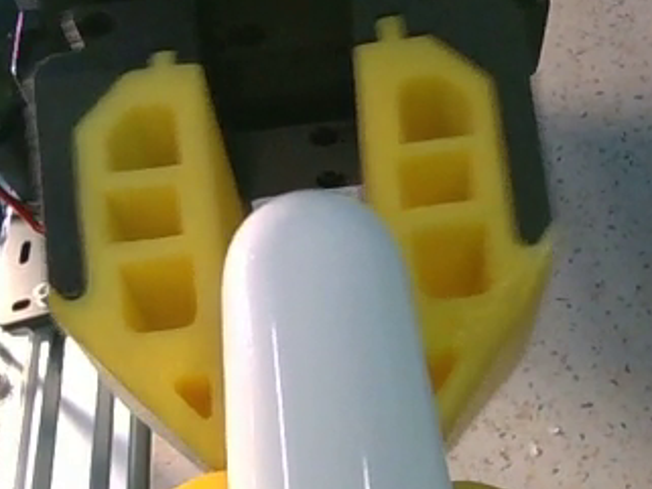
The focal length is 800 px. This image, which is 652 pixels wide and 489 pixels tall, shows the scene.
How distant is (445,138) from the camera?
11.5cm

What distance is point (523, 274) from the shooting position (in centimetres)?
10.9

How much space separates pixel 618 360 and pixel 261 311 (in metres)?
0.27

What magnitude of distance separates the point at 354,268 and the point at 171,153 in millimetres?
47

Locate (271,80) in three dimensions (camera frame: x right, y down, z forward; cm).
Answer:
(-1.0, -3.1, 14.8)

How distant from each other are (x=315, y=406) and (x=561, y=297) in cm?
28.0

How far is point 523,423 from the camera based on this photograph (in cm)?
31.2

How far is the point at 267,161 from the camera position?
0.16m

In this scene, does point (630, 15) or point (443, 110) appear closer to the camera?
point (443, 110)

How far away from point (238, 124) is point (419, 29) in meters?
0.05

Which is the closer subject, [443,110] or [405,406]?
[405,406]

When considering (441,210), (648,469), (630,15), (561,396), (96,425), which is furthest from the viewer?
(630,15)

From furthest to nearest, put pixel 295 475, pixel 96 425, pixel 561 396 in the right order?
pixel 96 425
pixel 561 396
pixel 295 475

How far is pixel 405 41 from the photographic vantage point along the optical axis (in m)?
0.12

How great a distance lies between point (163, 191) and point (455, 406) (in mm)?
51

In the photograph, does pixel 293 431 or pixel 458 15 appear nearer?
pixel 293 431

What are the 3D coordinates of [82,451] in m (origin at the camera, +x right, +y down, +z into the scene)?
(-0.112, 0.095, 0.368)

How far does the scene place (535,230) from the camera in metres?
0.11

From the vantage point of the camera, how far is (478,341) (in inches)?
4.19

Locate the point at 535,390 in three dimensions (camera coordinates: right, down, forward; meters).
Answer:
(0.084, 0.059, 0.318)

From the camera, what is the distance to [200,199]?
114mm

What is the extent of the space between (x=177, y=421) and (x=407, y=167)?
0.155ft

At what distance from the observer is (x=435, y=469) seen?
2.95 inches
